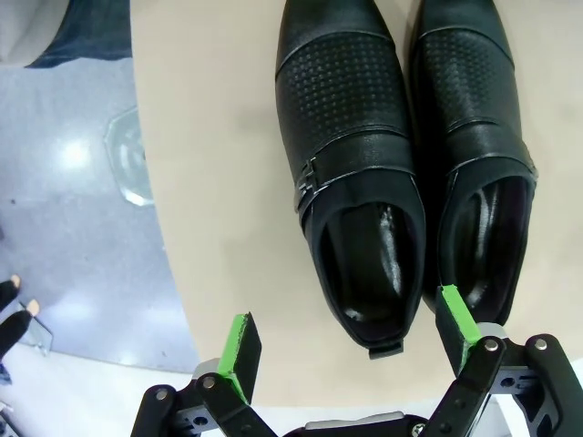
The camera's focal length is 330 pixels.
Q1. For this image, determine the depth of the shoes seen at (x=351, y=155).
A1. about 168 mm

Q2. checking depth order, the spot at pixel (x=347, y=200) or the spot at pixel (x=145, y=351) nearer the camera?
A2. the spot at pixel (x=347, y=200)

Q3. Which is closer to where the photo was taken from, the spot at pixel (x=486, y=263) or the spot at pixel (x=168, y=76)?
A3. the spot at pixel (x=486, y=263)

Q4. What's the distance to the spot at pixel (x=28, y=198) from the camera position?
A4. about 1338 mm

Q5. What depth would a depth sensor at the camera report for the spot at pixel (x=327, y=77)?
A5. about 187 mm

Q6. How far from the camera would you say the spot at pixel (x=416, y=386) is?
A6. about 326 mm

